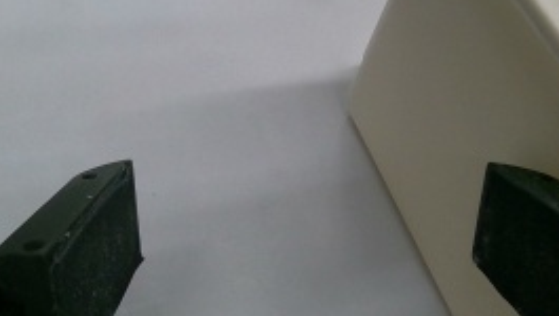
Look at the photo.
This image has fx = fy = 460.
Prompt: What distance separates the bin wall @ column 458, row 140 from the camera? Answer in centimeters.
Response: Its depth is about 12.4 centimeters.

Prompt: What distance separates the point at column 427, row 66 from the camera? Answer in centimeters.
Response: Its depth is about 13.0 centimeters.

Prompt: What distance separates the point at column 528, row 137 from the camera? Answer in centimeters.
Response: Its depth is about 9.4 centimeters.

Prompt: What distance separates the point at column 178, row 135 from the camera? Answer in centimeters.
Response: Its depth is about 16.0 centimeters.

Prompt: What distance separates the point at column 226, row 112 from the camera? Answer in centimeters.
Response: Its depth is about 16.7 centimeters.

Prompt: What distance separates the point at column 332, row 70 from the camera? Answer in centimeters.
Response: Its depth is about 18.4 centimeters.

